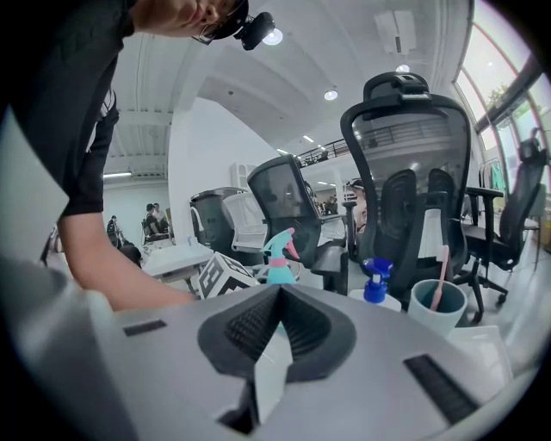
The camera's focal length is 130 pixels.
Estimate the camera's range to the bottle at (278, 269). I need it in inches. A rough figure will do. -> 10 inches
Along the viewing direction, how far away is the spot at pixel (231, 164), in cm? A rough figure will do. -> 271 centimeters
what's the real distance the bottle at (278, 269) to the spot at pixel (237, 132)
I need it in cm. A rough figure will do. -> 361 centimeters
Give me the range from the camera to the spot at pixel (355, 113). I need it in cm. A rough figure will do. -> 32 centimeters
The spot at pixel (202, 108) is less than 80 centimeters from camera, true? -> no
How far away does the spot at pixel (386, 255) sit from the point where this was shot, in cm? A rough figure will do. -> 40 centimeters
